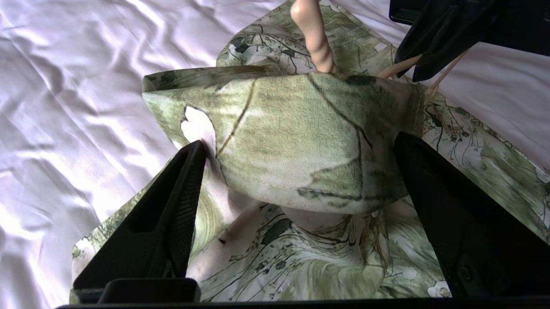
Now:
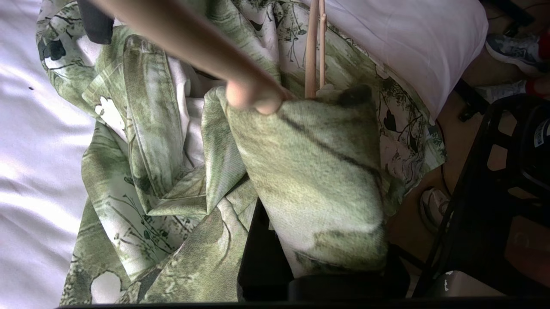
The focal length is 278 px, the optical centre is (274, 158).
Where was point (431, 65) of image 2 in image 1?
out of view
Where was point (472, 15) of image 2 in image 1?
out of view
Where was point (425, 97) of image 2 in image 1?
out of view
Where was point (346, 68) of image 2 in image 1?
[506, 171]
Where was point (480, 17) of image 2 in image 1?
out of view
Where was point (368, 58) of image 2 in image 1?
[527, 161]
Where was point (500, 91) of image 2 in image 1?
out of view
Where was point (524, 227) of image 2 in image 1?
out of view
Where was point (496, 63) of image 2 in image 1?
out of view
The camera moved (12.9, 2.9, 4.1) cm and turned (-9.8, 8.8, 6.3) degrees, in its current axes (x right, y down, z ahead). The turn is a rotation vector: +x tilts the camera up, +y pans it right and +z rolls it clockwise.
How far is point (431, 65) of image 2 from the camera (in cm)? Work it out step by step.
In image 1: out of view, so can't triangulate
Depth by eye ≈ 34.0 cm
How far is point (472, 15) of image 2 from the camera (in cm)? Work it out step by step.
In image 1: out of view, so can't triangulate
Depth by eye ≈ 38.2 cm
